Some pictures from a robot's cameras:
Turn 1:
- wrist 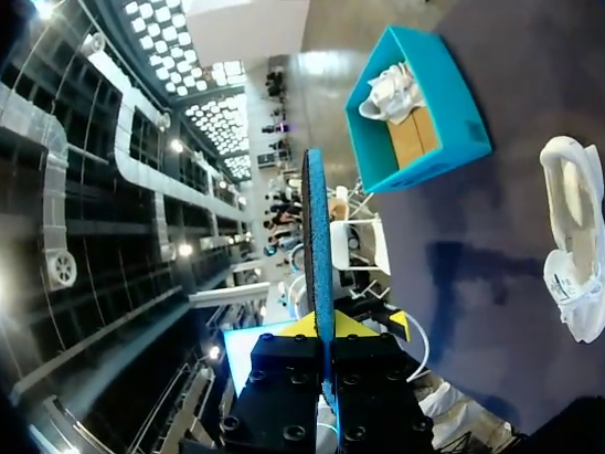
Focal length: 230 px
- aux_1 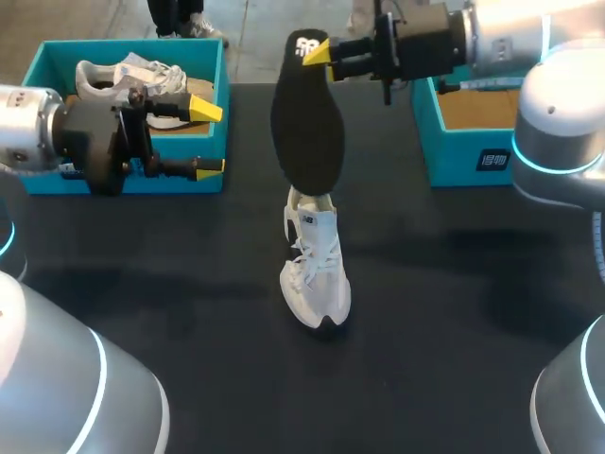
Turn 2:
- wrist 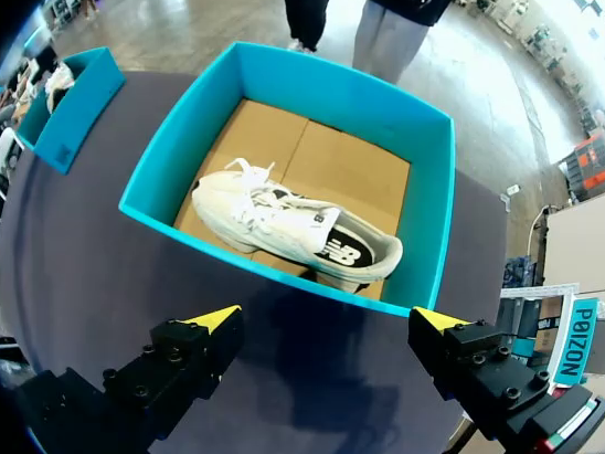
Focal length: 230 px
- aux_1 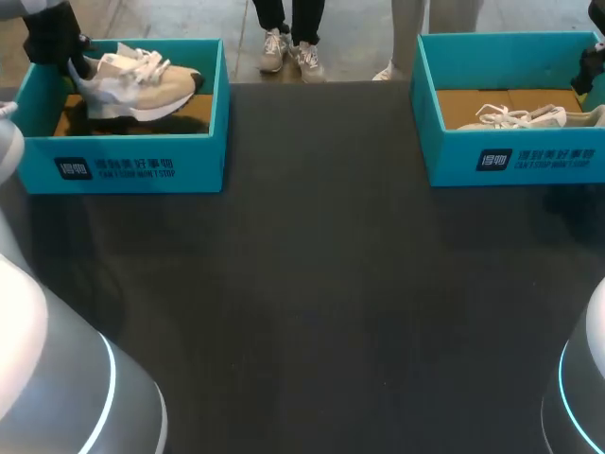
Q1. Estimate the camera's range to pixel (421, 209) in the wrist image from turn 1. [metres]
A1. 0.60m.

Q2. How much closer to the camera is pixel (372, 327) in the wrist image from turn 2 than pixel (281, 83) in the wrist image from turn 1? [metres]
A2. 6.32m.

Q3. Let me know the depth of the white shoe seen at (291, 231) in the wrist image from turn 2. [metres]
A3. 0.24m.

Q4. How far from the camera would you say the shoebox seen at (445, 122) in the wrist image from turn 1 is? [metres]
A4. 0.30m.

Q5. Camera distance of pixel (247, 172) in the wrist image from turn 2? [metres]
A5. 0.27m.

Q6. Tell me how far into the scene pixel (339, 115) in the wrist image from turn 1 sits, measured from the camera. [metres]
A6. 3.24m.

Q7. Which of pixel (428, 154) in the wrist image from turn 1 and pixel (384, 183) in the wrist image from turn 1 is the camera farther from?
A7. Pixel (384, 183) in the wrist image from turn 1.

